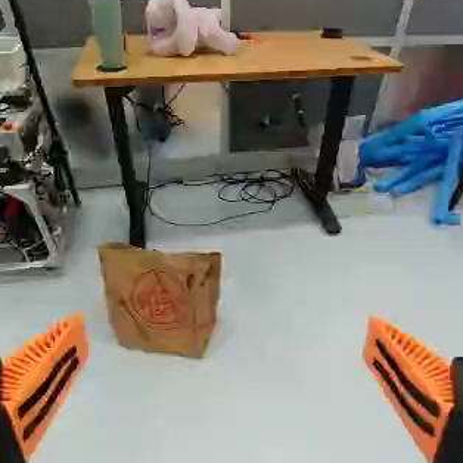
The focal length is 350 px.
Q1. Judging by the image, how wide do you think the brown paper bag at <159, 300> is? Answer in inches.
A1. Roughly 13.6 inches.

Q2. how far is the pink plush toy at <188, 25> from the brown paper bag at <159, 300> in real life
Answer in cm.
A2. I get 88.5 centimetres.

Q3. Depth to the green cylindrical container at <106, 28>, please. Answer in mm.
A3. I'd say 1028 millimetres.

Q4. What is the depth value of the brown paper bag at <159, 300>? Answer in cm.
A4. 107.7 centimetres from the camera.

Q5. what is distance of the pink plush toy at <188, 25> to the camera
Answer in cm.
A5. The camera is 113.2 centimetres from the pink plush toy at <188, 25>.

